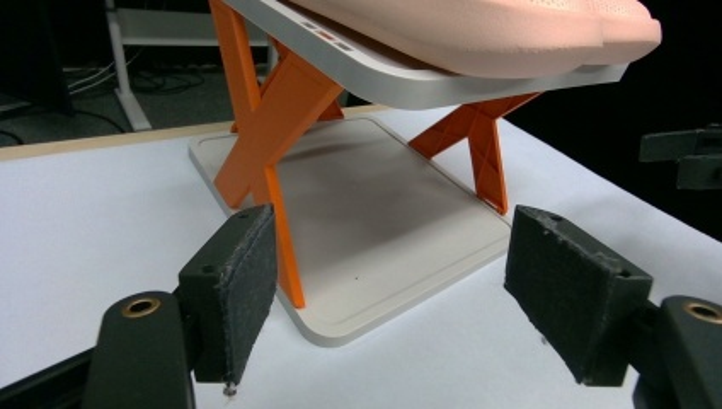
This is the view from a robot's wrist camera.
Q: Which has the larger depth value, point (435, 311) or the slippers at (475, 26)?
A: point (435, 311)
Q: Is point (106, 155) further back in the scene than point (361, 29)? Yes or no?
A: yes
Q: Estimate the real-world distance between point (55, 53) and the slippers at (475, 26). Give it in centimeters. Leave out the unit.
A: 156.5
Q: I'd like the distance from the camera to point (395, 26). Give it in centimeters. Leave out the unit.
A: 14.2
